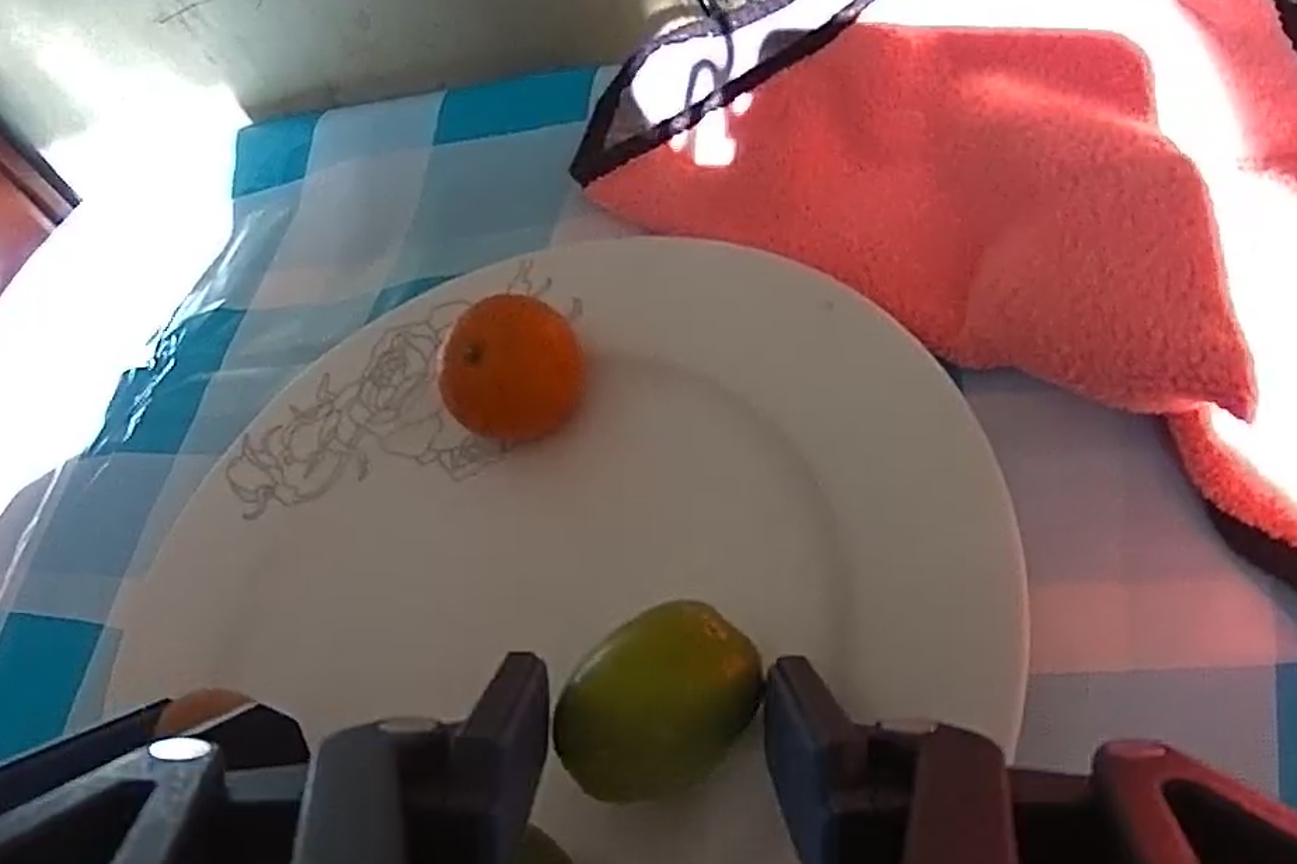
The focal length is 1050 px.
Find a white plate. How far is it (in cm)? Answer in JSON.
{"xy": [767, 449], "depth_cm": 20.2}
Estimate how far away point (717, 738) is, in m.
0.140
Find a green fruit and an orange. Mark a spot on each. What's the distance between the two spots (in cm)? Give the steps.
Green fruit: at (658, 703), depth ≈ 13.7 cm
Orange: at (509, 373), depth ≈ 21.6 cm
Offset across the image ≈ 5.7 cm
Depth offset = 21.6 − 13.7 = 7.9 cm
Straight-line distance = √(offset across the image² + depth offset²) = √(5.7² + 7.9²) = 9.7 cm
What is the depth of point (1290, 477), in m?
0.148
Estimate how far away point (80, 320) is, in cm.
37.0
